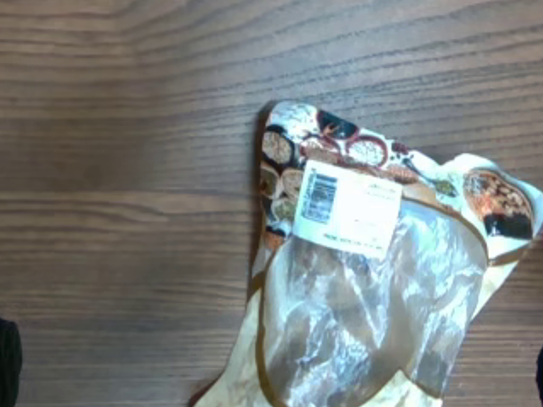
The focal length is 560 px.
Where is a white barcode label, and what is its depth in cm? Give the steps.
Location: (349, 200)
Edge pixels: (301, 199), (395, 222)
Size in the image = √((395 - 301)² + (222 - 199)²) = 97 px
Actual size ≈ 4.7 cm
Depth = focal length · actual size / size in the image = 560 · 4.7 / 97 = 27.1 cm
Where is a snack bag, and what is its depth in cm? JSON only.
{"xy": [399, 234], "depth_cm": 27.2}
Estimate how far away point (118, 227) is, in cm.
30.6
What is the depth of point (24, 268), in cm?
30.2
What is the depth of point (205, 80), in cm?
30.8
